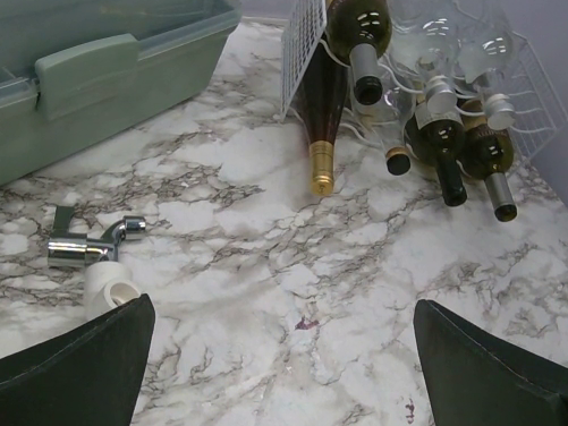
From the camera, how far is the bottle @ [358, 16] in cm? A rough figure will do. 48 centimetres
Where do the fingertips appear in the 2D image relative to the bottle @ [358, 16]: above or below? Below
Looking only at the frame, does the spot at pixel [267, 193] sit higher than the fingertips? Yes
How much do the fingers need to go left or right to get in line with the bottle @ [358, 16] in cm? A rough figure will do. Right by 7 centimetres
